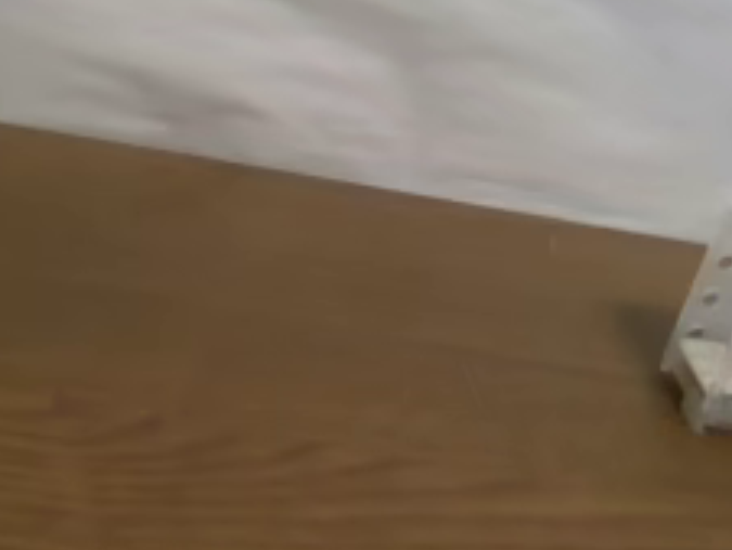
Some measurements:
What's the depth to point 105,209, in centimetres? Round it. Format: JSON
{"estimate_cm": 55}
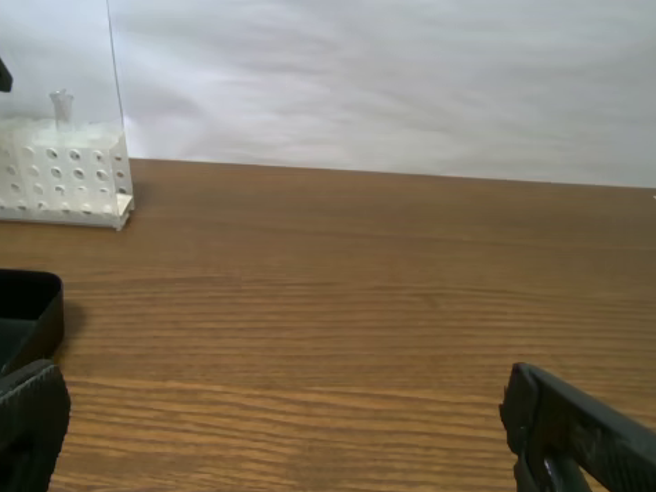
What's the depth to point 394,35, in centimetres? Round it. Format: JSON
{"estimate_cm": 55}
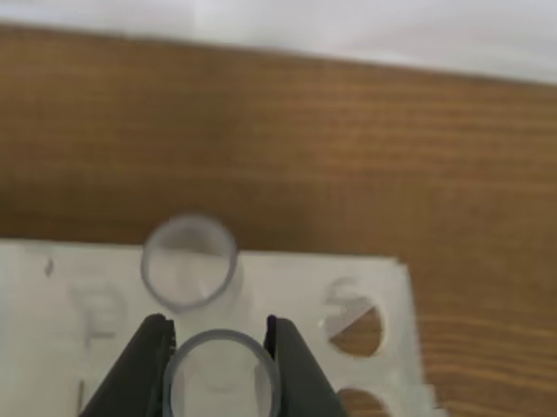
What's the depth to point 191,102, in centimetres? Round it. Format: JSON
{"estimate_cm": 26}
